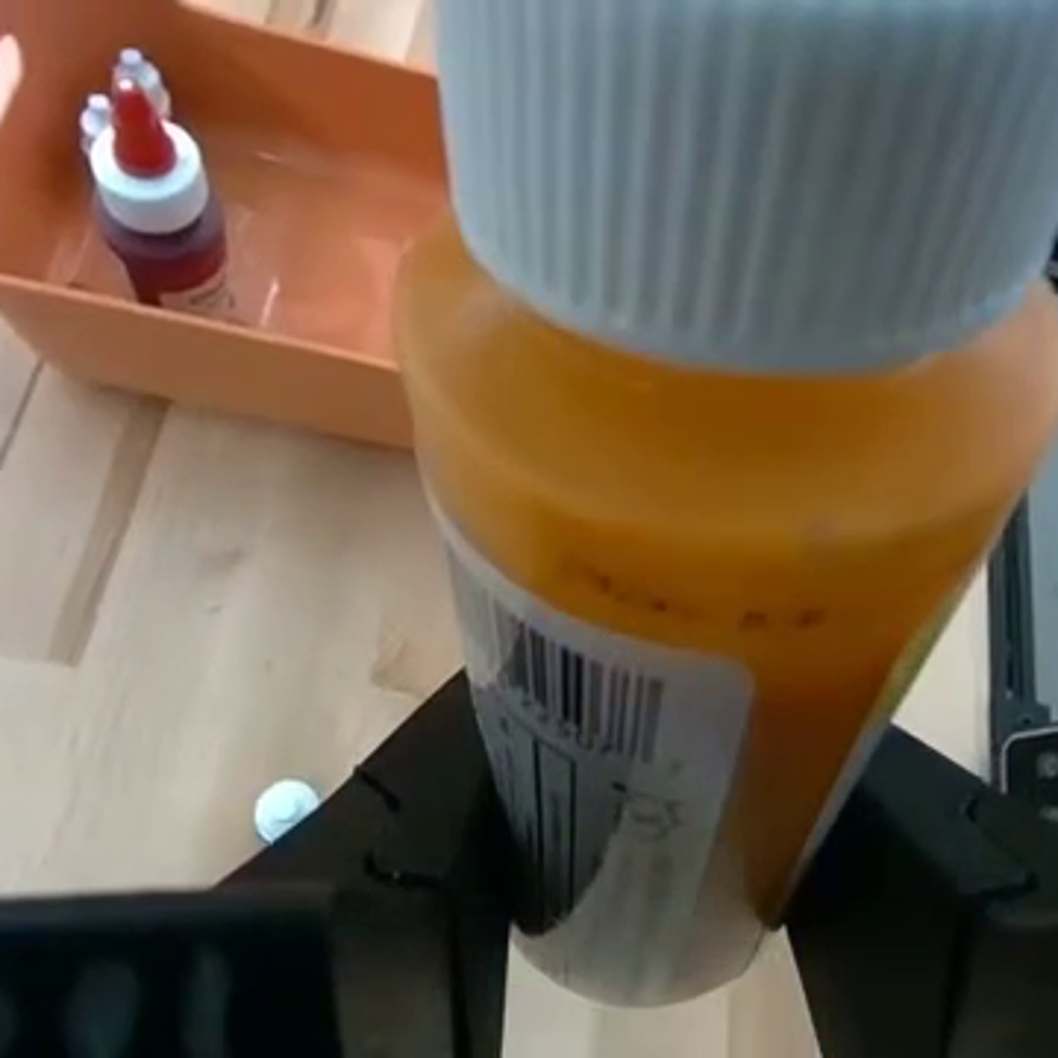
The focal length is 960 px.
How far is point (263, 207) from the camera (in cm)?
36.2
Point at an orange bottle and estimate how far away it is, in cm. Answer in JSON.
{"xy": [736, 354], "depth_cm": 3.4}
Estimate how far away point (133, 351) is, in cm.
28.2
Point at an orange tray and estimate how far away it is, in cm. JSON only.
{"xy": [310, 116], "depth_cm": 35.9}
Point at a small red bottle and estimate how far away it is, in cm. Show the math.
Position in the image: (160, 210)
Endpoints: (101, 222), (207, 187)
Apparent size = √((207 - 101)² + (222 - 187)²) = 112 px
Actual size ≈ 3.0 cm
Distance from the camera = focal length · actual size / apparent size = 960 · 3.0 / 112 = 25.7 cm
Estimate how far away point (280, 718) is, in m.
0.302
